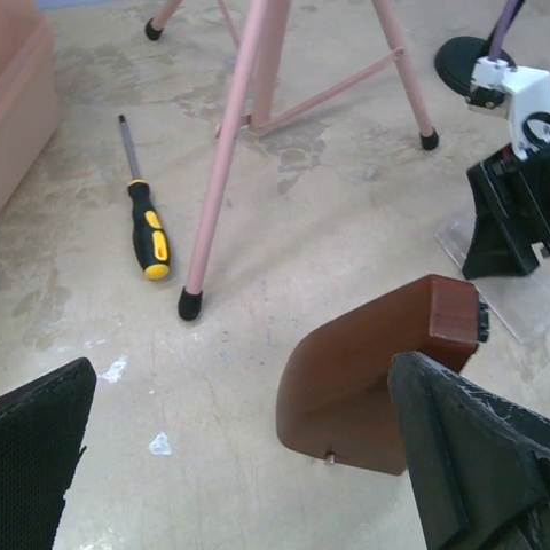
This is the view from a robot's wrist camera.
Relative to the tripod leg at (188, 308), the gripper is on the right.
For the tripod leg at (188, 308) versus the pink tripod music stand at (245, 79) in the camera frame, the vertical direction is down.
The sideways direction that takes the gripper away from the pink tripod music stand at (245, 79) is right.
